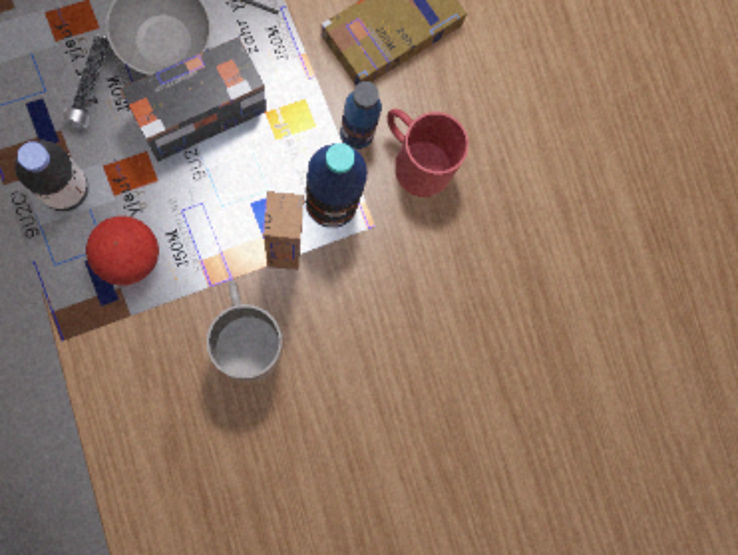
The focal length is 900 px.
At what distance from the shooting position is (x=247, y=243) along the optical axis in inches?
45.38

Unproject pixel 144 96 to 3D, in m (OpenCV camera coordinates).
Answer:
(-0.262, -0.212, 1.073)

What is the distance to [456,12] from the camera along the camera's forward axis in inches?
46.74

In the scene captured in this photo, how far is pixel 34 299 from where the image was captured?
6.546 ft

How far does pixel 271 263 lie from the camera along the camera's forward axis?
1.119 m

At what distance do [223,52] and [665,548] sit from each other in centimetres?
83.5

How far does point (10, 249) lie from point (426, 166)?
1188 mm

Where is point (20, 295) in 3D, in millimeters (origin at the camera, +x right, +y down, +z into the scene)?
(-752, 39, 1994)

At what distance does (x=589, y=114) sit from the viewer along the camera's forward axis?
4.014 ft

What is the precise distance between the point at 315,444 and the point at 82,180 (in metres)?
0.429

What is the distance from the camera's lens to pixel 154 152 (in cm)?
111.9

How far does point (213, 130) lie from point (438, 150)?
291 mm

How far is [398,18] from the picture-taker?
1.179m

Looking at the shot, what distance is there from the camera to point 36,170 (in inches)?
39.83

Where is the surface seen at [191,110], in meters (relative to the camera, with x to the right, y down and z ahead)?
(-0.208, -0.196, 1.075)

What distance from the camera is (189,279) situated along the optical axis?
113.9 centimetres
